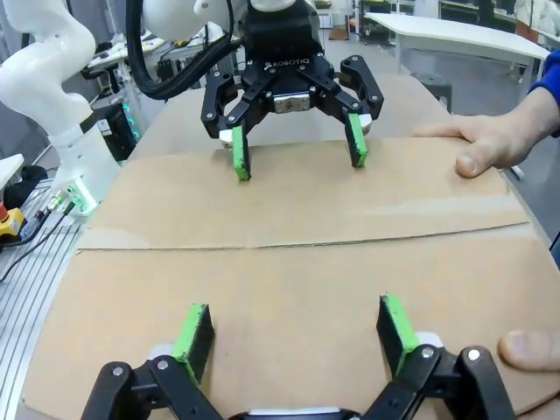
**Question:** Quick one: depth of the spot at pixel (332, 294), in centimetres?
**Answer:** 15.5

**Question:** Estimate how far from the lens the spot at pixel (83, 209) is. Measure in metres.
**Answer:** 0.612

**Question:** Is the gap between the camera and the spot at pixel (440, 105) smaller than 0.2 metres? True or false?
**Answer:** False.

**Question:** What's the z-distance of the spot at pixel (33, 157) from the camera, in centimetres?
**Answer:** 265.3

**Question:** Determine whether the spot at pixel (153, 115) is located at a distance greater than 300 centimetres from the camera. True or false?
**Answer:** False.

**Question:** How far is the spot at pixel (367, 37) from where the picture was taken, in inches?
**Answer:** 157.8

